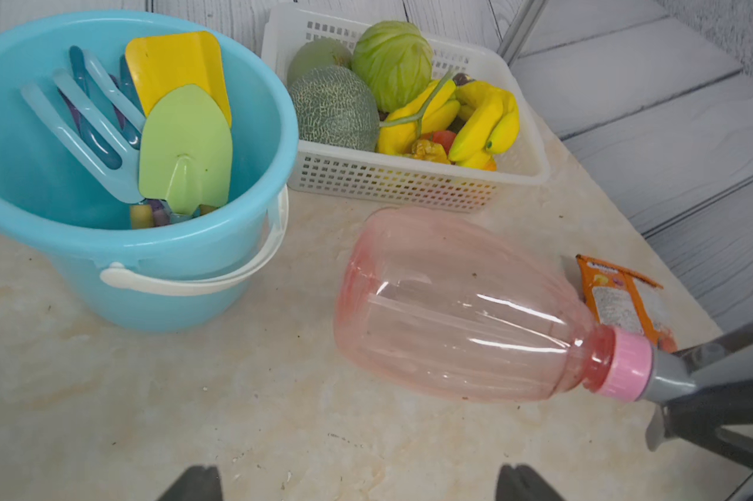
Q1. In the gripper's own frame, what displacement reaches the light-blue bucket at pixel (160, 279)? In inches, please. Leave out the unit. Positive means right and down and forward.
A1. [-4.3, 1.2, 5.4]

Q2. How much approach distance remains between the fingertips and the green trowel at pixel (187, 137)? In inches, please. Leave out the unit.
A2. 10.1

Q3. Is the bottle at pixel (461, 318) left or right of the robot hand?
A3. right

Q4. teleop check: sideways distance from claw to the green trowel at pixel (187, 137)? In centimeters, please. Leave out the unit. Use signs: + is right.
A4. -12.6

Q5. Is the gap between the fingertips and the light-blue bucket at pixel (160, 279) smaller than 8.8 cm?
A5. No.

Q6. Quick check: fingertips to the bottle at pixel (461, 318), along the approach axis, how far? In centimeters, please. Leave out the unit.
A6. 7.5

